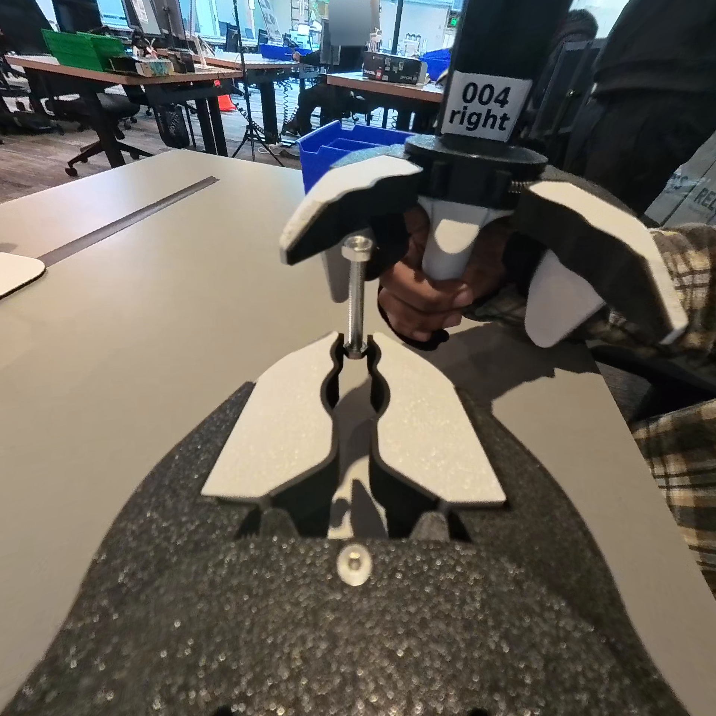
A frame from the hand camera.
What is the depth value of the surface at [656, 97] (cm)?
80.8 centimetres.
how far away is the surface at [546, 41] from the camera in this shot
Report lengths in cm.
13.4 centimetres.
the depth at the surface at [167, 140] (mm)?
2707 millimetres.
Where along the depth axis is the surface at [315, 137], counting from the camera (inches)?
17.5 inches.
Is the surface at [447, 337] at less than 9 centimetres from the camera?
No.
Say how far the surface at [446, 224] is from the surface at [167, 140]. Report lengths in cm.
363.1 centimetres.
